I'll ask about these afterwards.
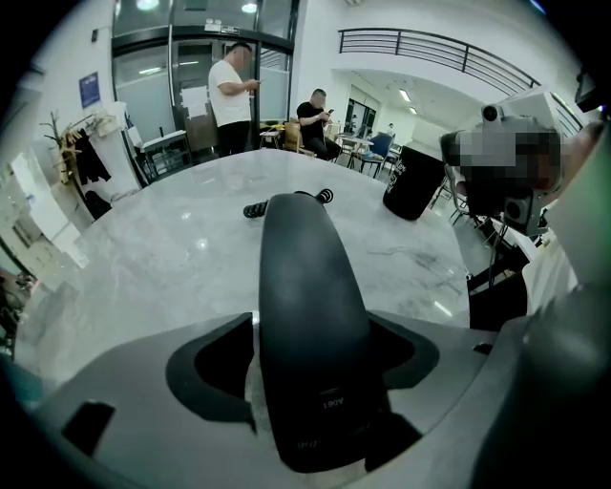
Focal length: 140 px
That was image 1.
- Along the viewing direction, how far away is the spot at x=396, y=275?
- 13.8 centimetres.
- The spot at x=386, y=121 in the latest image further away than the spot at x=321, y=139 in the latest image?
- Yes.
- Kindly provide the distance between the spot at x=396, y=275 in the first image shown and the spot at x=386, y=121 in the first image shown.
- 521.1 centimetres.
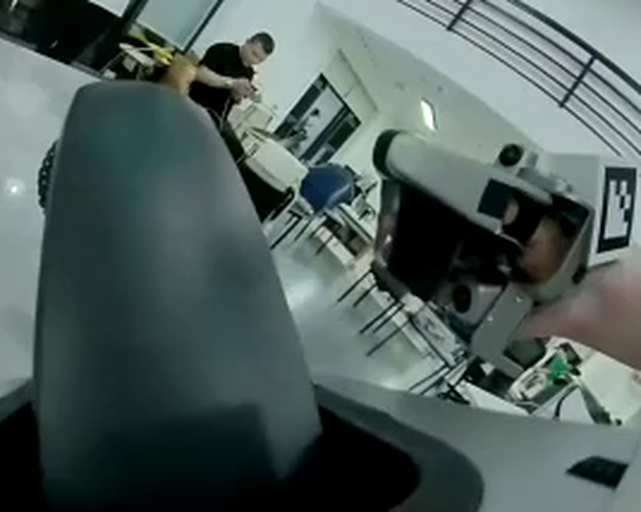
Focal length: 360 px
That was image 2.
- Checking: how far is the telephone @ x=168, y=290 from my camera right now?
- 8.4 centimetres.
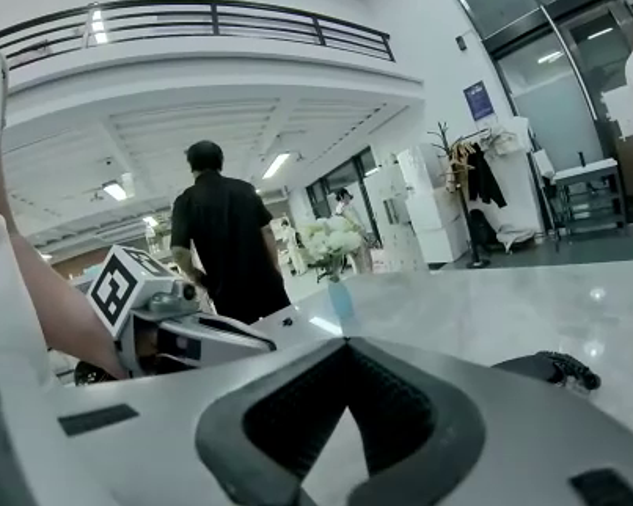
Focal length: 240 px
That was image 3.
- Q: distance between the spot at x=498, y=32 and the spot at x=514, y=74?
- 51.9 centimetres.
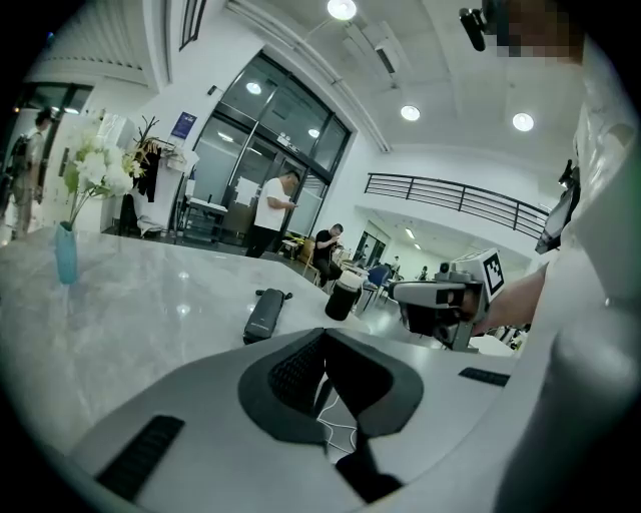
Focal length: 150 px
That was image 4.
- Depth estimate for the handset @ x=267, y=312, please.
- 28.7 centimetres.
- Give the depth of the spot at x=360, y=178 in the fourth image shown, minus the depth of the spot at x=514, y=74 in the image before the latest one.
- 231.8 centimetres.
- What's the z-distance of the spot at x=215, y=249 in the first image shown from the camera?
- 14.4 centimetres.
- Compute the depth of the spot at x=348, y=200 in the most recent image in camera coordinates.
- 388.7 centimetres.
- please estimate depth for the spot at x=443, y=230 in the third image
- 240.9 centimetres.
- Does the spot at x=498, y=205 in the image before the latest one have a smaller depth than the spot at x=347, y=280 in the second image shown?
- Yes.
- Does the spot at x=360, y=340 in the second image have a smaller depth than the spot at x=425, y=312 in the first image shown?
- No.
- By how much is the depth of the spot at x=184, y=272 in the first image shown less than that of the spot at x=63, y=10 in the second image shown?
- 94.1 centimetres.
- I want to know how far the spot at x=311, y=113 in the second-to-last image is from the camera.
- 257.5 centimetres.
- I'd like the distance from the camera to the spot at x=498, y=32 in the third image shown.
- 140.4 centimetres.
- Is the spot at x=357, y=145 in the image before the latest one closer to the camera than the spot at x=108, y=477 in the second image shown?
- No.
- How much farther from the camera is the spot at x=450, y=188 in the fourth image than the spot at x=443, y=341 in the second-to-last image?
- 231.2 centimetres.
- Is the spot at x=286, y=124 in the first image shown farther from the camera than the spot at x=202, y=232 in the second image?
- Yes.
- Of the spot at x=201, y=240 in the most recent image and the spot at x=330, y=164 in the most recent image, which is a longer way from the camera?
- The spot at x=330, y=164 in the most recent image.
